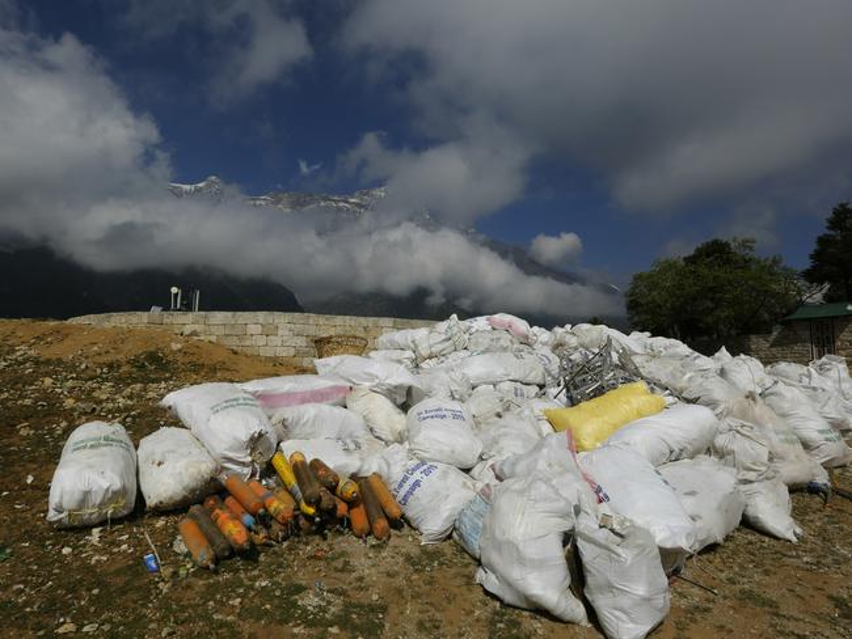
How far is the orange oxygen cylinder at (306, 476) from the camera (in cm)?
297.7
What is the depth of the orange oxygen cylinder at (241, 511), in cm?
286.3
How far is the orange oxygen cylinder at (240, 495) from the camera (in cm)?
294.3
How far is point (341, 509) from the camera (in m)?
2.985
